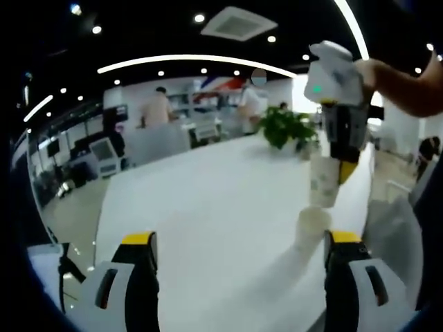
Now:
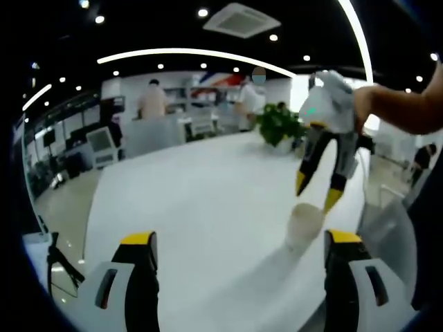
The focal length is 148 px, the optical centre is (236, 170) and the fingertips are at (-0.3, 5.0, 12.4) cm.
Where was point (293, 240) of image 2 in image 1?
[301, 244]
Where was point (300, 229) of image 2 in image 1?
[309, 232]
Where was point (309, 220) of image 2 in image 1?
[317, 222]
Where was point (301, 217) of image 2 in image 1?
[309, 220]
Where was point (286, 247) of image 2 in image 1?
[294, 251]
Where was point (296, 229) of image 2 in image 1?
[304, 232]
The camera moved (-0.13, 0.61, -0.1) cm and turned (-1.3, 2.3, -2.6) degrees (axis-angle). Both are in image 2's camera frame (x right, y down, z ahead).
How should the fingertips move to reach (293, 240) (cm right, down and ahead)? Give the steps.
Match in image 1: (301, 244)
Lens distortion: too large to triangulate
Depth by eye ≈ 26.2 cm
Right of the camera ≈ 11.6 cm
Down from the camera ≈ 14.4 cm
Offset = (right, down, depth) - fingertips = (11.6, 14.4, 26.2) - (-0.3, 5.0, 12.4) = (11.9, 9.4, 13.8) cm
Between the fingers? no
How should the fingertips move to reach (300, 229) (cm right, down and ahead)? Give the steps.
Match in image 1: (309, 232)
Lens distortion: too large to triangulate
Depth by eye ≈ 23.6 cm
Right of the camera ≈ 11.7 cm
Down from the camera ≈ 10.9 cm
Offset = (right, down, depth) - fingertips = (11.7, 10.9, 23.6) - (-0.3, 5.0, 12.4) = (12.0, 5.9, 11.2) cm
Between the fingers? no
